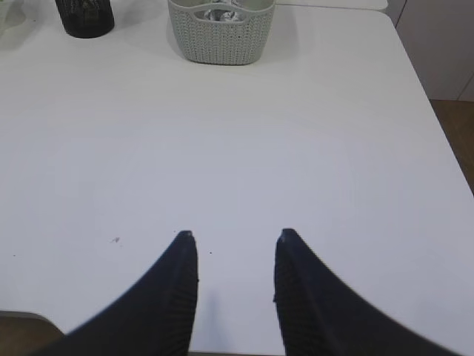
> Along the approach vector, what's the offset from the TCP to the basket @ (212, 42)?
About 43.8 cm.
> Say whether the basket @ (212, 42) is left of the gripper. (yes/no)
Yes.
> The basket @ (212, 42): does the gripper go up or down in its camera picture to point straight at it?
Up.
